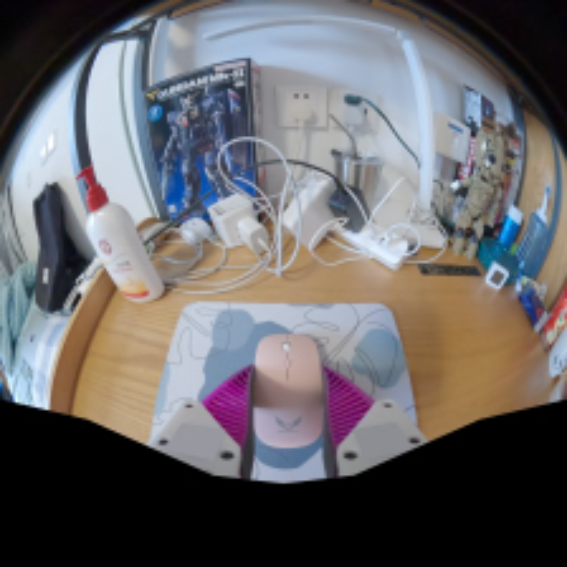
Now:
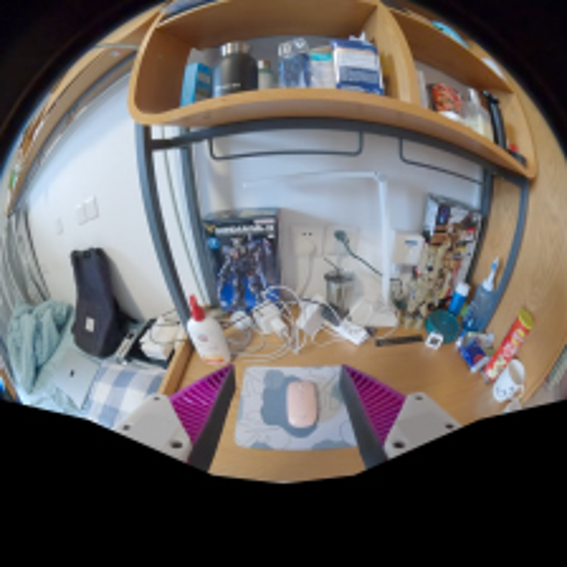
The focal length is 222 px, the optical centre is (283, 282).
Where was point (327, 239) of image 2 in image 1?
[333, 104]
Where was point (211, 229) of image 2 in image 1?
[153, 95]
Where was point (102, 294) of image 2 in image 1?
[52, 234]
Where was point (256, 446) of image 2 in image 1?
hidden
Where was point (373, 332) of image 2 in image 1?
[416, 251]
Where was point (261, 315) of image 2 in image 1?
[221, 211]
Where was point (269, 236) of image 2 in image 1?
[237, 85]
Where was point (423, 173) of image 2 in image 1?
[453, 64]
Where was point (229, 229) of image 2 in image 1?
[176, 87]
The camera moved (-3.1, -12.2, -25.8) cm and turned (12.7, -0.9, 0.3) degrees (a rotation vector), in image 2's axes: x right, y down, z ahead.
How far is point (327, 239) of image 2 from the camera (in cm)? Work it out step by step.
In image 1: (333, 104)
Lens distortion: too large to triangulate
Depth ≈ 60.0 cm
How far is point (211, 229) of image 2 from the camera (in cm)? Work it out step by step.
In image 1: (153, 95)
Lens distortion: too large to triangulate
Depth ≈ 53.0 cm
